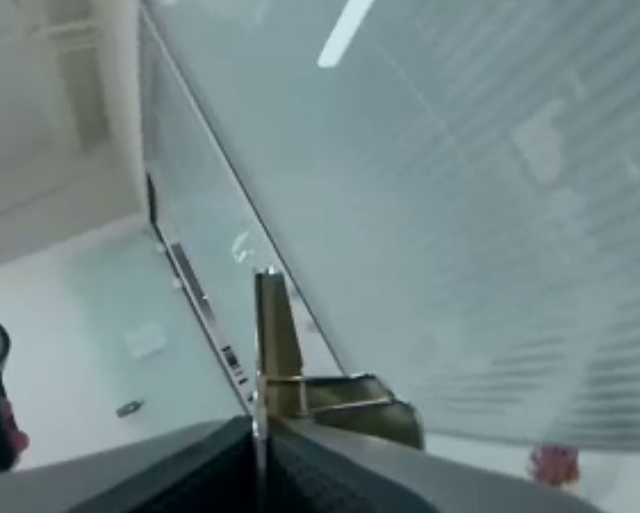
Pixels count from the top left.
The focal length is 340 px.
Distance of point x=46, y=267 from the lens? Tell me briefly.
Point x=46, y=267 has a depth from the camera of 2362 mm.

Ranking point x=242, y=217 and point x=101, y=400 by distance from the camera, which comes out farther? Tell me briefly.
Between point x=242, y=217 and point x=101, y=400, the object deeper in the scene is point x=101, y=400.

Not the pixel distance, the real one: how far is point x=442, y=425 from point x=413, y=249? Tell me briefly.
The distance separating point x=442, y=425 and point x=413, y=249 is roughly 359 mm.

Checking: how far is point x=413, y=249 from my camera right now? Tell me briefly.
From the lens, point x=413, y=249 is about 546 mm away.

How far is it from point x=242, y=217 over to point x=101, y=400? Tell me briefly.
Taking depth into account, point x=242, y=217 and point x=101, y=400 are 2295 mm apart.

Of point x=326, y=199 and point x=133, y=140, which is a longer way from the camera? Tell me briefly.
Of the pair point x=326, y=199 and point x=133, y=140, the one farther out is point x=133, y=140.

